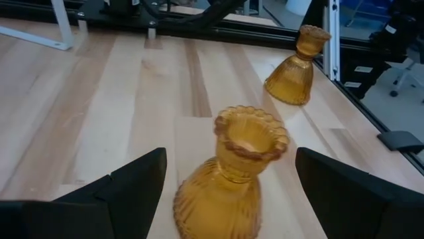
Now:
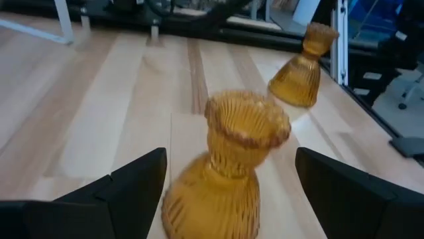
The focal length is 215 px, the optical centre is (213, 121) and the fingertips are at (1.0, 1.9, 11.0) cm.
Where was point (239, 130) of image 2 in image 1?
[244, 142]
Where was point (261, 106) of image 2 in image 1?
[263, 121]
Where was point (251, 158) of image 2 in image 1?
[255, 168]
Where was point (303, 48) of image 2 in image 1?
[297, 49]
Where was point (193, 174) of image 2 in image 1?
[203, 177]
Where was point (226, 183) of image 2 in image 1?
[234, 186]
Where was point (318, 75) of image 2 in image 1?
[311, 74]
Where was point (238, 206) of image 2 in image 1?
[244, 206]
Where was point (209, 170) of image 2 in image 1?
[217, 175]
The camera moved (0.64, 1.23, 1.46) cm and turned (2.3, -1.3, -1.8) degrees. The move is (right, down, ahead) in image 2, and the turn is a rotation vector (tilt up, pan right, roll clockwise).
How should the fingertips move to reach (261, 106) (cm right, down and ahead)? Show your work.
In image 1: (263, 121)
Lens distortion: small
With the camera's turn undone = (263, 121) rotated by (-2.3, 1.3, 1.8) degrees = (268, 131)
Shift in y = 131 - 106 = 25 px
Pixels from centre = 131 - 121 = 10 px
Depth = (focal length * move down - pixels from centre * move ahead) / shift = (215 * 1.23 - 10 * 1.46) / 25 = (264.45 - 14.6) / 25 = 249.85 / 25 = 10.0 cm
Right of the camera = (x - centre x) * depth / focal length = (261 - 213) * 10.0 / 215 = 2.2 cm
Down from the camera = (y - centre y) * depth / focal length = (106 - 121) * 10.0 / 215 = -0.7 cm
Offset = (right, down, depth) - fingertips = (2.2, -0.7, 10.0) - (1.0, 1.9, 11.0) = (1.2, -2.6, -1.0) cm
Is that point where the fingertips would close? no
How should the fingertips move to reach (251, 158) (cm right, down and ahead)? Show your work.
In image 1: (255, 168)
Lens distortion: small
With the camera's turn undone = (255, 168) rotated by (-2.3, 1.3, 1.8) degrees = (259, 179)
Shift in y = 179 - 158 = 21 px
Pixels from centre = 179 - 121 = 58 px
Depth = (focal length * move down - pixels from centre * move ahead) / shift = (215 * 1.23 - 58 * 1.46) / 21 = (264.45 - 84.68) / 21 = 179.77 / 21 = 8.6 cm
Right of the camera = (x - centre x) * depth / focal length = (251 - 213) * 8.6 / 215 = 1.5 cm
Down from the camera = (y - centre y) * depth / focal length = (158 - 121) * 8.6 / 215 = 1.5 cm
Offset = (right, down, depth) - fingertips = (1.5, 1.5, 8.6) - (1.0, 1.9, 11.0) = (0.5, -0.4, -2.4) cm
Is that point where the fingertips would close? maybe
